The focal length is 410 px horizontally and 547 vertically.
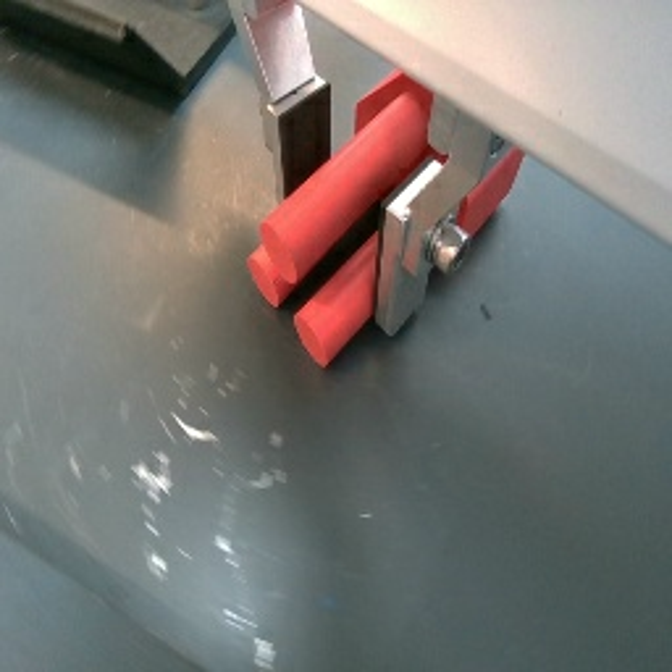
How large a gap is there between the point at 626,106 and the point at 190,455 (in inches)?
4.65

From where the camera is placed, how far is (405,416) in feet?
0.433

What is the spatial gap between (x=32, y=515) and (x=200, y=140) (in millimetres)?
126

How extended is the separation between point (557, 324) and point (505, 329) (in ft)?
0.069

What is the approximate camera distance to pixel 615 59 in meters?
0.057

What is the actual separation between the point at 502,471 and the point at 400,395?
36 mm

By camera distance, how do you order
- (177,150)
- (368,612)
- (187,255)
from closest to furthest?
(368,612), (187,255), (177,150)

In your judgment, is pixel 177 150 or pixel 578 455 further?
pixel 177 150

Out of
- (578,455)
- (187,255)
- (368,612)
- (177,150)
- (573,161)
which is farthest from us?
(177,150)

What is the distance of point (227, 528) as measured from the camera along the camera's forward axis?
4.53 inches

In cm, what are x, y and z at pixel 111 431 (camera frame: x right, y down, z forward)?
(-6.6, 2.2, 12.5)

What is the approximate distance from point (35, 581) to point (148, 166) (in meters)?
0.124

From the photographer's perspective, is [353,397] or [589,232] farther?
[589,232]

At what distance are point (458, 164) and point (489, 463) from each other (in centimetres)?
7.0

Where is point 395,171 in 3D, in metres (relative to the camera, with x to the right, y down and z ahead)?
(0.021, -0.040, 0.132)

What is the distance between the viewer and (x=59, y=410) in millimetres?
126

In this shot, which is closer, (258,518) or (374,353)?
(258,518)

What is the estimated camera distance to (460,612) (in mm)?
109

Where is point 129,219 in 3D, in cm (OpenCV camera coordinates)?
(-7.8, -3.4, 16.0)

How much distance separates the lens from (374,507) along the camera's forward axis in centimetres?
12.0

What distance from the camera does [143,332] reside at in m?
0.139

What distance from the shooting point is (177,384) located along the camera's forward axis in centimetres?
13.2

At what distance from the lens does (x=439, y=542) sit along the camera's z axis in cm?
11.7
